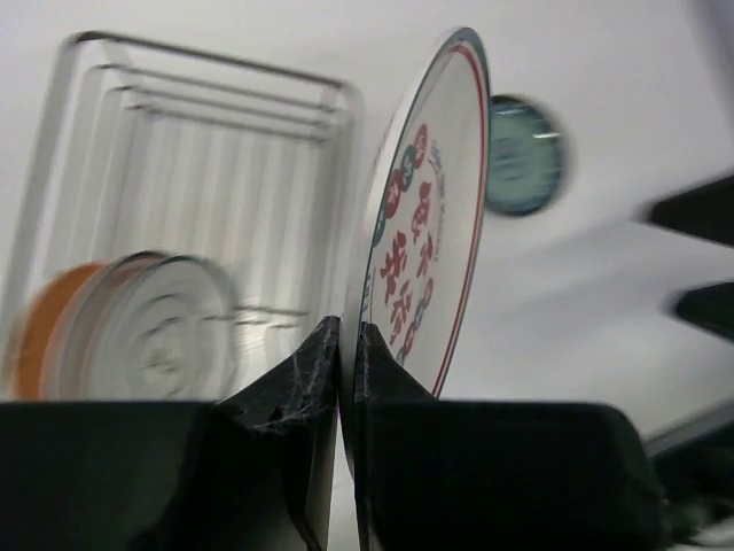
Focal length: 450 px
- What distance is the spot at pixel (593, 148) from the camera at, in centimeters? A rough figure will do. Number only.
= 58
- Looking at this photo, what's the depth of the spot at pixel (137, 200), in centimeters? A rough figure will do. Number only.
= 47
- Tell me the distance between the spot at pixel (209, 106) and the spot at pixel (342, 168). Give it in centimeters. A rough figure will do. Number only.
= 16
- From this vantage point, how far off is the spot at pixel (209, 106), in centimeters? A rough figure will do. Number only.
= 49
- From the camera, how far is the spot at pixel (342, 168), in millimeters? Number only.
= 514
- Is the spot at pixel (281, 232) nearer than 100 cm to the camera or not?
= yep
